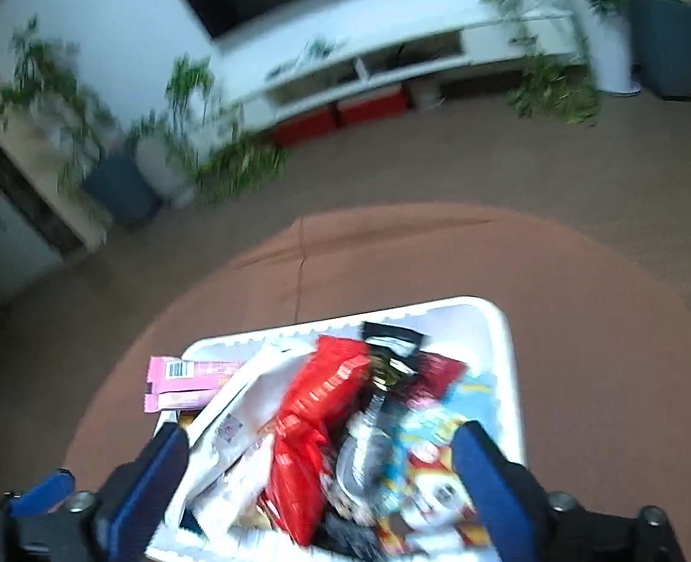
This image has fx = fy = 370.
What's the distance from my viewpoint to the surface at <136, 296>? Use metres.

1.678 m

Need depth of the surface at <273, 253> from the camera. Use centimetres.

45.8 cm

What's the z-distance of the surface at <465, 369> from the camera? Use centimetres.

23.9 cm

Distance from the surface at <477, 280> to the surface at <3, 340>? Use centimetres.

421.5 cm

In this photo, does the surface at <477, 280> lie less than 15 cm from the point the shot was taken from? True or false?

false

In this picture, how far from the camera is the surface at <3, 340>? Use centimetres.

251.5 cm

